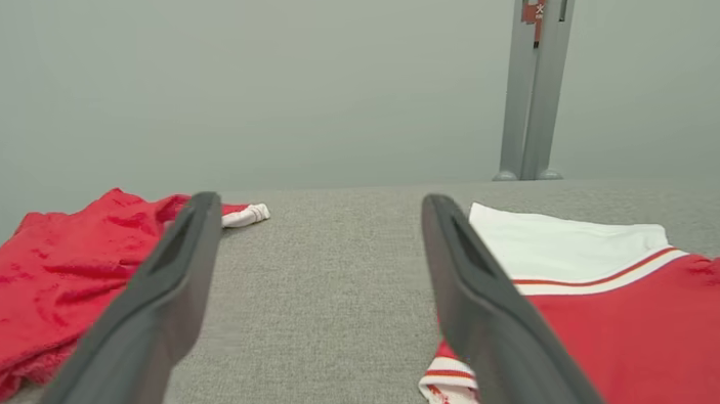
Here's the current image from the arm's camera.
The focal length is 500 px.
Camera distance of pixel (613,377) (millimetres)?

273 millimetres

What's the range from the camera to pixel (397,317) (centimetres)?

32 centimetres

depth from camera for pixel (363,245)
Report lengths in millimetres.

391 millimetres

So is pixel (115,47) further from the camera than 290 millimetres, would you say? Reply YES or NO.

YES

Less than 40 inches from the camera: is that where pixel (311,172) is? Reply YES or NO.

YES

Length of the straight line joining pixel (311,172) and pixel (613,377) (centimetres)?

60 centimetres

